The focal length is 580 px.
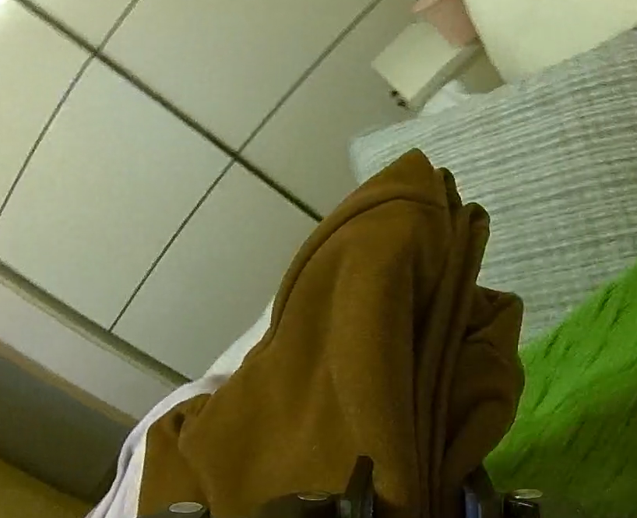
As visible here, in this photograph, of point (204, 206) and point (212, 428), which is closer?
point (212, 428)

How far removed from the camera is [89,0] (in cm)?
169.9

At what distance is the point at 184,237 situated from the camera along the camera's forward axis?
2.08 m

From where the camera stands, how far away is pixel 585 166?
0.44 metres

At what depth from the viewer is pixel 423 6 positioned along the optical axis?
1135 mm

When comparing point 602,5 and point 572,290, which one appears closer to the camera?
point 572,290

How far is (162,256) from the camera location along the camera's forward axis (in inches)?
83.12

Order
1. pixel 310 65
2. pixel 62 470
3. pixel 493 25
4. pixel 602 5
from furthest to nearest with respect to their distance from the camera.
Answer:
pixel 62 470 → pixel 310 65 → pixel 493 25 → pixel 602 5

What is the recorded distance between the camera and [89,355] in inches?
87.49

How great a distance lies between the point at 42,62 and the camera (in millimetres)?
1758

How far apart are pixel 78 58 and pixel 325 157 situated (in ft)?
3.08

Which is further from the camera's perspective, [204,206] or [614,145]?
[204,206]

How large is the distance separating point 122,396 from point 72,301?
46.9cm

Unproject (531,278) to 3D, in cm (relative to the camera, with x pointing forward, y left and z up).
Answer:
(46.9, -18.0, -1.5)

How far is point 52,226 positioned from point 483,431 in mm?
2164

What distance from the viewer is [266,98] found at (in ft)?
6.25

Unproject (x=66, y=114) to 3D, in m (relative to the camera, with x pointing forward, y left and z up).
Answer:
(1.850, 0.886, 0.511)

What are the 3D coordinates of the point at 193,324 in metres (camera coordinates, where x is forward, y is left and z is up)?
(2.231, 0.492, -0.245)

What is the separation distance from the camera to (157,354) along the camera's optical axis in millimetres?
2273

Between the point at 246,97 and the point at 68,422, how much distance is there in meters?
2.71

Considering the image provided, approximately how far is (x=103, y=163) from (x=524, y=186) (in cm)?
176.1

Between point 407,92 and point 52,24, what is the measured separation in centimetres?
128.0

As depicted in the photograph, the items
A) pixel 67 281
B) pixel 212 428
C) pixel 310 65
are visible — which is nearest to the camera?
pixel 212 428
